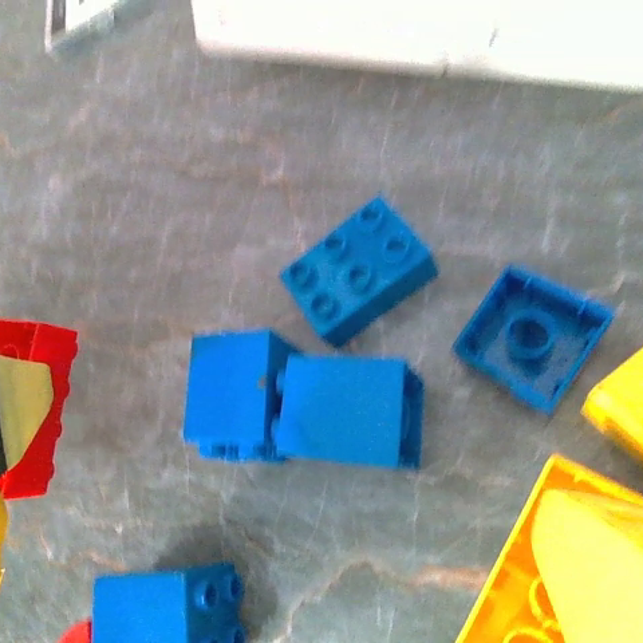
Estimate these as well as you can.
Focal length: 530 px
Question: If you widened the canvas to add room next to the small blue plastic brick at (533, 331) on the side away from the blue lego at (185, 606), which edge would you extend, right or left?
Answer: Right

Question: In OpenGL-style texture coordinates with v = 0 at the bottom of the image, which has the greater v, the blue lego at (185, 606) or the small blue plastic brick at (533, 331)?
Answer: The small blue plastic brick

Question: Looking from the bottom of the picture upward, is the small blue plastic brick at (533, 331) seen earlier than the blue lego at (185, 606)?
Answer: No

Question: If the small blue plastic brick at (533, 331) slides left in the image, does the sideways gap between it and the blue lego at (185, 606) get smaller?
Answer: Yes

